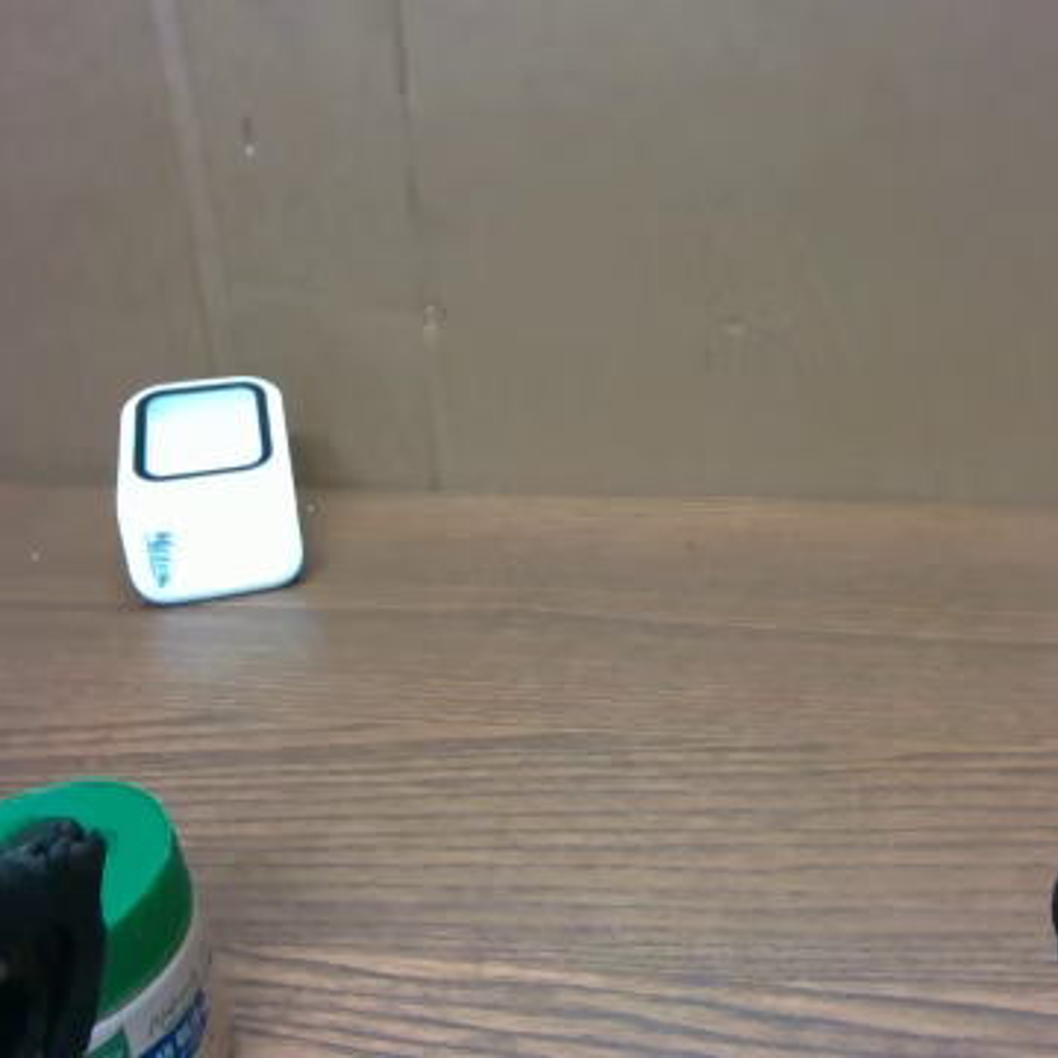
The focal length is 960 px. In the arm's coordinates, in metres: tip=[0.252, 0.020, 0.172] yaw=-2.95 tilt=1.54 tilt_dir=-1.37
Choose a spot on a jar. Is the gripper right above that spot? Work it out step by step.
Jar: pixel (163, 1015)
Spot straight below the gripper: below the image
Gap right in the image ≈ -0.110 m
Gap up in the image ≈ 0.083 m
Image right, in the arm's axes = (cos(yaw), sin(yaw)) = (cos(-2.95), sin(-2.95)) = (-0.982, -0.190)
Image up, in the arm's axes = (-sin(yaw), cos(yaw)) = (0.190, -0.982)
Move = gap right * image right + gap up * image up = -0.110 * (-0.982, -0.190) + 0.083 * (0.190, -0.982) = (0.124, -0.061) m
Target = tip + move = (0.252, 0.020) + (0.124, -0.061) = (0.376, -0.041) m
Length of the move = sqrt(0.124^2 + (-0.061)^2) = 0.138 m
Lined up (within 0.02 m)? 0.138 >= 0.02, so no
